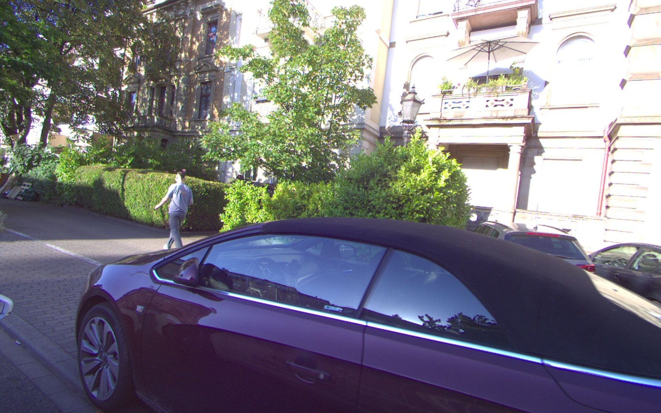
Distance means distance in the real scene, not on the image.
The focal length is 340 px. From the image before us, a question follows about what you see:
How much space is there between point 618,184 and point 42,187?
21.5 meters

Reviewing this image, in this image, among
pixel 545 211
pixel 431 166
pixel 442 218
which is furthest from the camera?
pixel 545 211

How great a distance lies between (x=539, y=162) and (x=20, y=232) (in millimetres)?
15325

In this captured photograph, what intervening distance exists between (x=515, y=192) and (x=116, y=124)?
2004 cm

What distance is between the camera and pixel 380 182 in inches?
269

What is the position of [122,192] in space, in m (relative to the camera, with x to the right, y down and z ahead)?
(-6.83, -0.73, 11.05)

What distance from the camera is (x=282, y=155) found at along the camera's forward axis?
34.9 feet

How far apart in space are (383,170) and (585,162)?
857 centimetres

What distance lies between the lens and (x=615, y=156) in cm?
953

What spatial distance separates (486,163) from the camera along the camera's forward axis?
42.0ft

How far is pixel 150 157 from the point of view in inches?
615

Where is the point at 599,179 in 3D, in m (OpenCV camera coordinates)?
(8.61, -1.14, 10.93)

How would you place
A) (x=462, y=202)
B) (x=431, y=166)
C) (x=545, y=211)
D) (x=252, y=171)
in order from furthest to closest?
(x=545, y=211)
(x=252, y=171)
(x=462, y=202)
(x=431, y=166)

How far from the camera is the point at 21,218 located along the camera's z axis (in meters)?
10.5

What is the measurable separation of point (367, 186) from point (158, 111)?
875 inches

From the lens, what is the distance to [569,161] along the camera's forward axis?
11.5 meters

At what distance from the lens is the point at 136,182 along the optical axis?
10674 millimetres

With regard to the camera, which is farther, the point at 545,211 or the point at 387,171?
the point at 545,211

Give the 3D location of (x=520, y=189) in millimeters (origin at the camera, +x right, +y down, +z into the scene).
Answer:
(6633, -902, 11995)

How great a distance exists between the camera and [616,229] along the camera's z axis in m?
9.44

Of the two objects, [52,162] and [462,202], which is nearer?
[462,202]

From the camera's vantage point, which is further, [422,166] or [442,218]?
[442,218]

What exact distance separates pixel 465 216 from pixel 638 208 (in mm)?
4985
